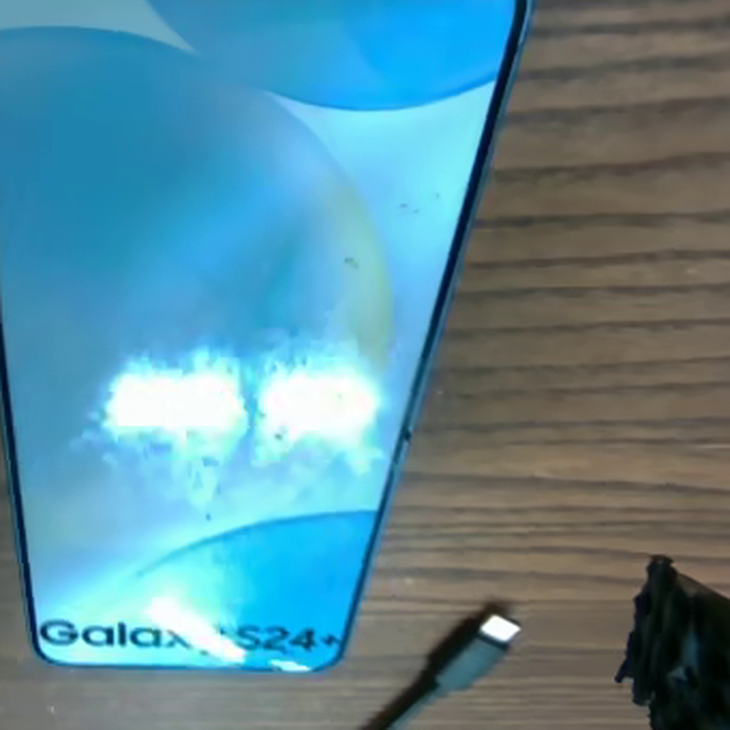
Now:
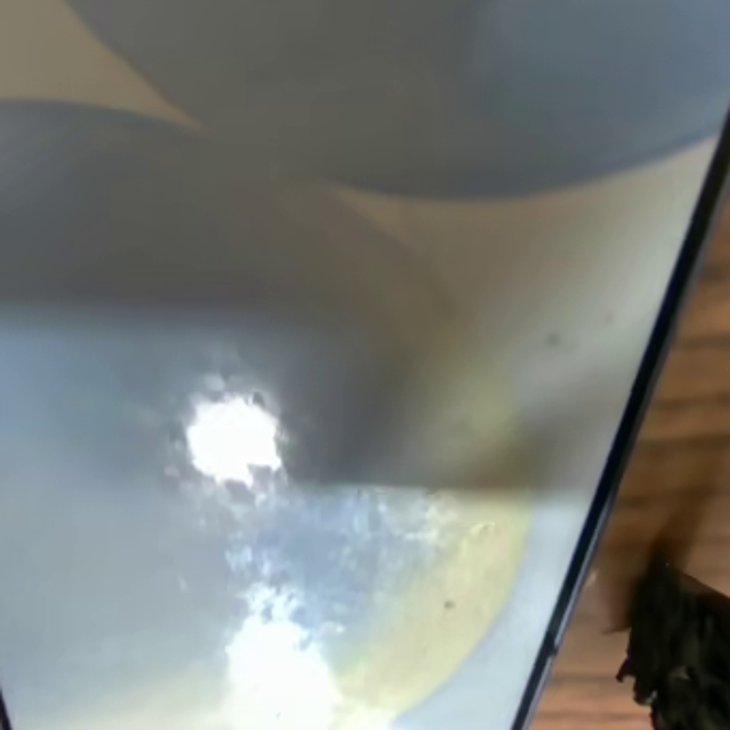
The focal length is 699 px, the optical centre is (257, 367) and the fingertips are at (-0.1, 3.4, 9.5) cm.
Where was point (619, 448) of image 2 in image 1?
[446, 284]
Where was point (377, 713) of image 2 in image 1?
[290, 488]
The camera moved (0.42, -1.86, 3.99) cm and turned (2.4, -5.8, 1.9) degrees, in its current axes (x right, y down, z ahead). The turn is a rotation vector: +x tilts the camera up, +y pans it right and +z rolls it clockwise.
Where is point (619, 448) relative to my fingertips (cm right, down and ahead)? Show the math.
Same point in image 1: (446, 284)
Lens distortion: small
Corrected for the turn = (446, 284) rotated by (-2.4, 5.8, -1.9) degrees = (521, 304)
Parallax in y = 304 - 448 = -144 px
Pixels from centre = 304 - 367 = -63 px
Depth = (focal length * move down - pixels from centre * move ahead) / parallax = (699 * (-1.86) - (-63) * 3.99) / (-144) = (-1300.14 - (-251.37)) / (-144) = -1048.77 / (-144) = 7.3 cm
Right of the camera = (x - centre x) * depth / focal length = (619 - 257) * 7.3 / 699 = 3.8 cm
Down from the camera = (y - centre y) * depth / focal length = (448 - 367) * 7.3 / 699 = 0.8 cm
Offset = (right, down, depth) - fingertips = (3.8, 0.8, 7.3) - (-0.1, 3.4, 9.5) = (3.9, -2.6, -2.2) cm
If I closed now, would that point be between the fingertips? no
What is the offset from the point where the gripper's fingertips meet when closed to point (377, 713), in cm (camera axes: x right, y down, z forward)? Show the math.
Same point in image 1: (290, 488)
Lens distortion: small
Corrected for the turn = (290, 488) rotated by (-2.4, 5.8, -1.9) degrees = (367, 517)
Parallax in y = 517 - 713 = -196 px
Pixels from centre = 517 - 367 = 150 px
Depth = (focal length * move down - pixels from centre * move ahead) / parallax = (699 * (-1.86) - 150 * 3.99) / (-196) = (-1300.14 - 598.5) / (-196) = -1898.64 / (-196) = 9.7 cm
Right of the camera = (x - centre x) * depth / focal length = (377 - 257) * 9.7 / 699 = 1.7 cm
Down from the camera = (y - centre y) * depth / focal length = (713 - 367) * 9.7 / 699 = 4.8 cm
Offset = (right, down, depth) - fingertips = (1.7, 4.8, 9.7) - (-0.1, 3.4, 9.5) = (1.8, 1.4, 0.2) cm
If I closed now, would that point be between the fingertips? maybe
